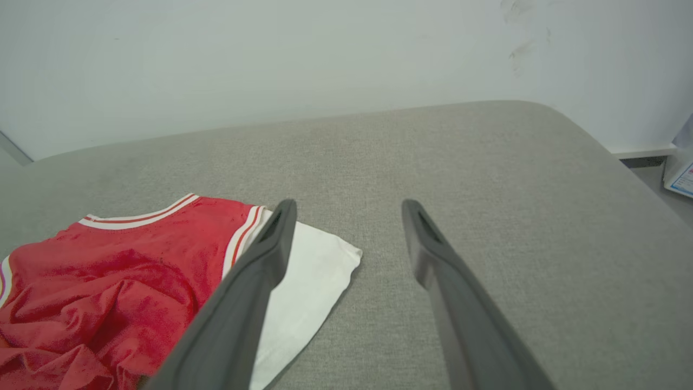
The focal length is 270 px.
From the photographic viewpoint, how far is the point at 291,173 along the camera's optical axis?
34.4 centimetres

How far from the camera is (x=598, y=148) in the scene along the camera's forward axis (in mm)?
333

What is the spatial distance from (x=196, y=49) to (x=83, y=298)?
0.535 metres

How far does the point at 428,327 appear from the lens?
0.659ft

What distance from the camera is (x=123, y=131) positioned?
69.9cm

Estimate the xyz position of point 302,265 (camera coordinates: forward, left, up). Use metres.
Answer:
(0.242, 0.039, -0.067)

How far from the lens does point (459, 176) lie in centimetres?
30.9

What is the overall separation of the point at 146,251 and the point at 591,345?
0.373m

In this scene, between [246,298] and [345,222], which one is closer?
[246,298]

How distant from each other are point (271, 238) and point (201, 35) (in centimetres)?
63.2

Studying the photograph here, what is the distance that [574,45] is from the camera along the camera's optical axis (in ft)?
1.746

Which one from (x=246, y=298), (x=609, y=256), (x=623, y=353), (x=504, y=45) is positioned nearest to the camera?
(x=246, y=298)

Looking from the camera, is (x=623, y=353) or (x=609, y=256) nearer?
(x=623, y=353)

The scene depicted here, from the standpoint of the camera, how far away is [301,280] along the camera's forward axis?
232 millimetres

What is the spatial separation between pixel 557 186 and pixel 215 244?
0.365m

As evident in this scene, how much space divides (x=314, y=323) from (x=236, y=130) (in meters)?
0.382

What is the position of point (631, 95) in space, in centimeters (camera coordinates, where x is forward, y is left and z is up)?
(60.1, -68.9, 23.2)

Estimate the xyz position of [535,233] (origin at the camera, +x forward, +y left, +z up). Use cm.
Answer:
(24.6, -18.0, -4.0)

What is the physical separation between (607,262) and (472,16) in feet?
1.634

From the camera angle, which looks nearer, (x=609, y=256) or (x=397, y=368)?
(x=397, y=368)

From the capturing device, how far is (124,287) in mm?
221

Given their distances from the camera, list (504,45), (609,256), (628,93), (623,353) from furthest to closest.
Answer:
(628,93) → (504,45) → (609,256) → (623,353)

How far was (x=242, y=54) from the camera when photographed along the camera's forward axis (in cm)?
56.3
